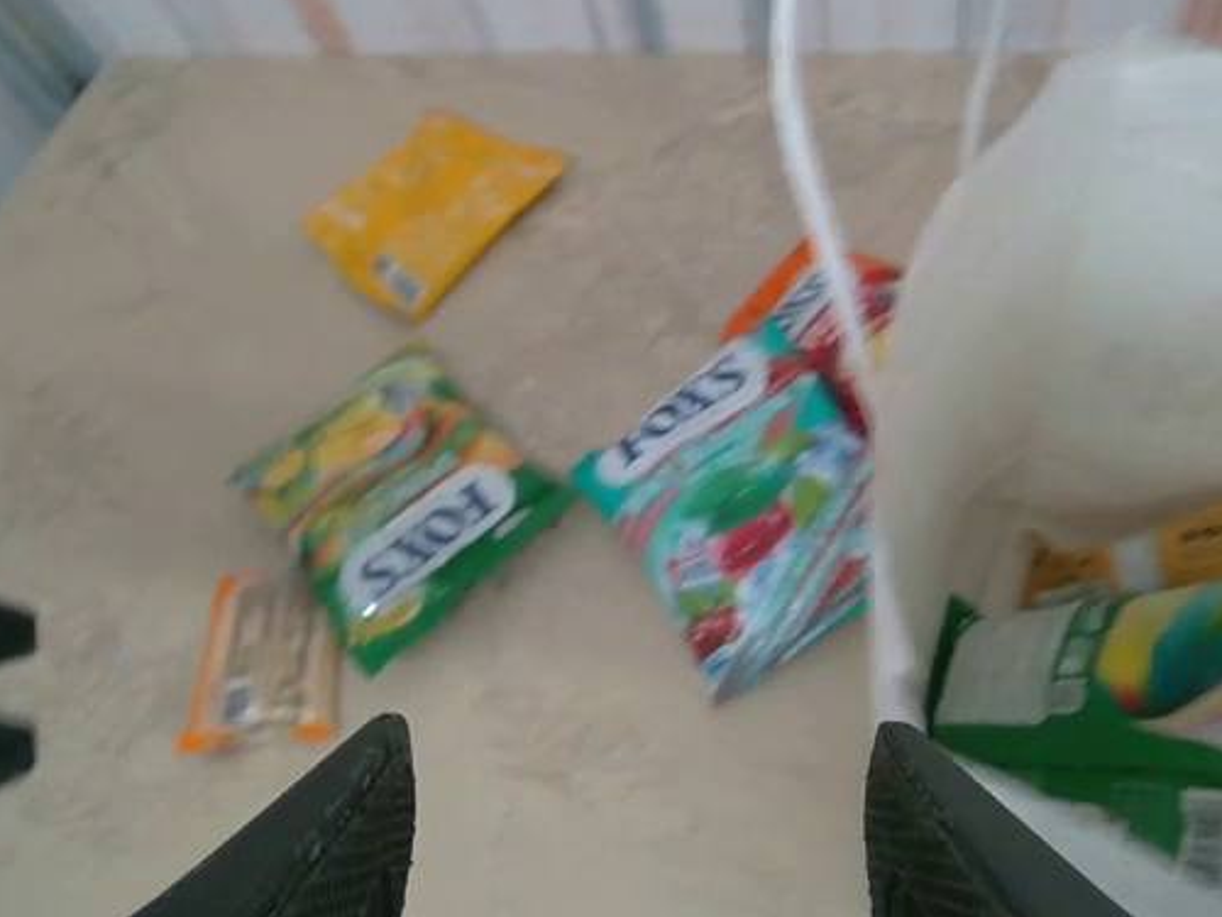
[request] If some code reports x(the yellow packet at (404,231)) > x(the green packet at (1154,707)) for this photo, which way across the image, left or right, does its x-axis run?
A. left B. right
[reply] A
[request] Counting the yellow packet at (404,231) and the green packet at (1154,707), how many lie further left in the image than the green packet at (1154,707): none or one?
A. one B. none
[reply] A
